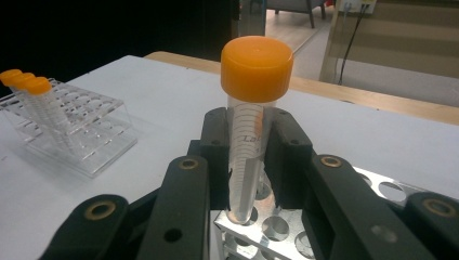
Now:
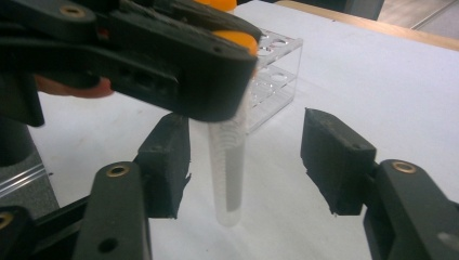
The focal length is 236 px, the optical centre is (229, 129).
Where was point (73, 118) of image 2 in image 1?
out of view
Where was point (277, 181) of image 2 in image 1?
hidden
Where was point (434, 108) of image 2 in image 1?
hidden
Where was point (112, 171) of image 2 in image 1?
on the gripper
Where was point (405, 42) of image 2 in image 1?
hidden
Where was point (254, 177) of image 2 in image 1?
hidden
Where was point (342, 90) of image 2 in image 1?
[177, 126]
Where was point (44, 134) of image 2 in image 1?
out of view
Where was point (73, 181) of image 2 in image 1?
out of view
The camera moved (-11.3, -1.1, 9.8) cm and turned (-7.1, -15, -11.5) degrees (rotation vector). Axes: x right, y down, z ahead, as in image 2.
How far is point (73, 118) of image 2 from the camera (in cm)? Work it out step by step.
In image 1: out of view, so can't triangulate
Estimated depth ≈ 27.5 cm
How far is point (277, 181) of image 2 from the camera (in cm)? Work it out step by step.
In image 1: hidden, so can't triangulate
Estimated depth ≈ 20.1 cm
